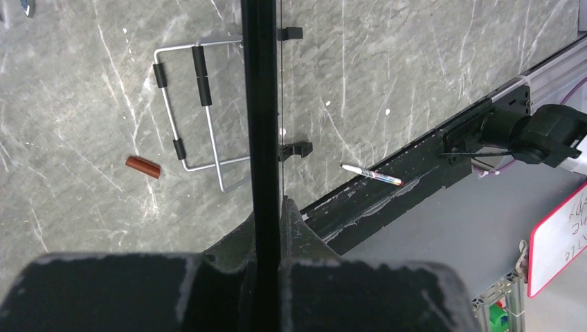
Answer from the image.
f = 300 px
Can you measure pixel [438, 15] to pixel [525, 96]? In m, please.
Best guess: 0.264 meters.

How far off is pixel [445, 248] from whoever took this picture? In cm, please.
Around 63.8 centimeters.

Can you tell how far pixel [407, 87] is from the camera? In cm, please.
Estimated at 47.0 centimeters.

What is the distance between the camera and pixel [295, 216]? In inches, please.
Around 4.4 inches.

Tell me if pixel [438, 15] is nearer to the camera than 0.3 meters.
No.

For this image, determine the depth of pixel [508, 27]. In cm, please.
49.8 centimeters.

